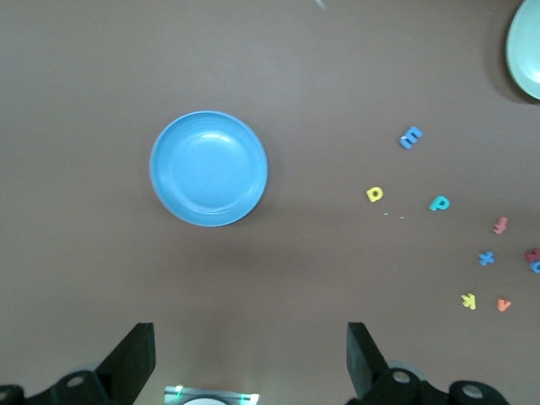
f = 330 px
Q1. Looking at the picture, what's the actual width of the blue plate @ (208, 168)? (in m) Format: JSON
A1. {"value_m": 0.199}

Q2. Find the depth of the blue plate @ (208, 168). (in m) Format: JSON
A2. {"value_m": 0.572}

